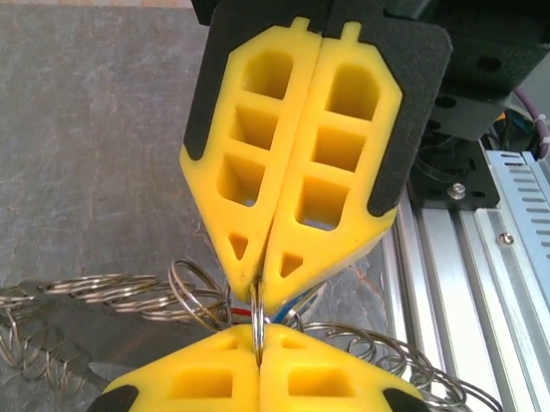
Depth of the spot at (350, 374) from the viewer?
roughly 7.0 centimeters

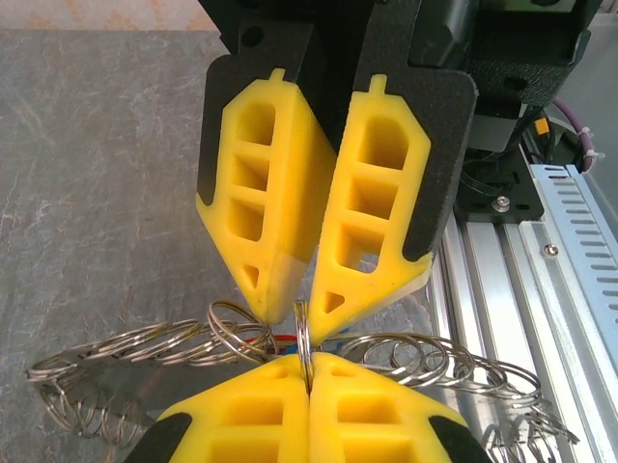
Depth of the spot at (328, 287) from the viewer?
roughly 9.2 centimeters

